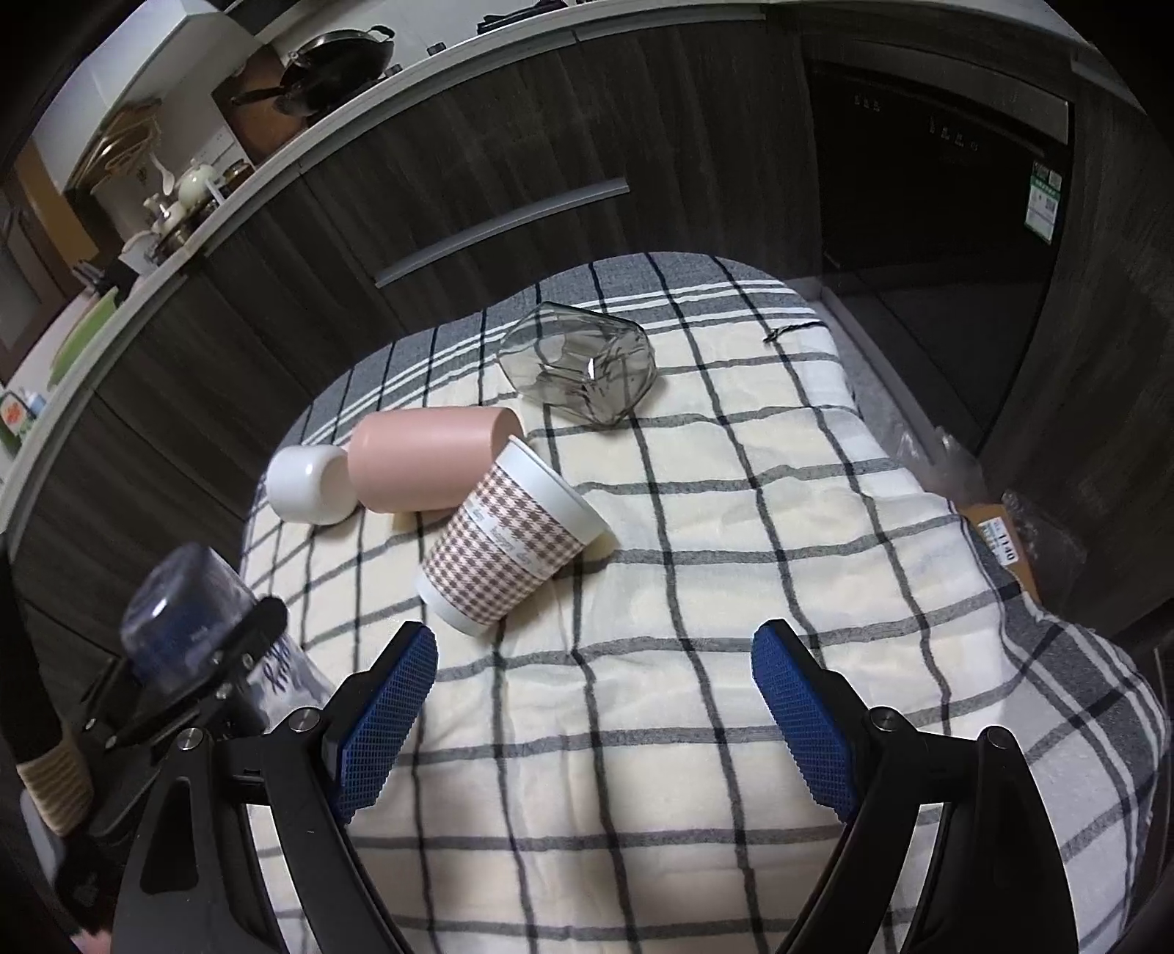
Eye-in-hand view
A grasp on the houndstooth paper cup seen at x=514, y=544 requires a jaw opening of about 2.3in.
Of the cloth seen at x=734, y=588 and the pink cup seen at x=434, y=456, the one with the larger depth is the pink cup.
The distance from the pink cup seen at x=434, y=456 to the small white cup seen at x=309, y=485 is 5.0in.
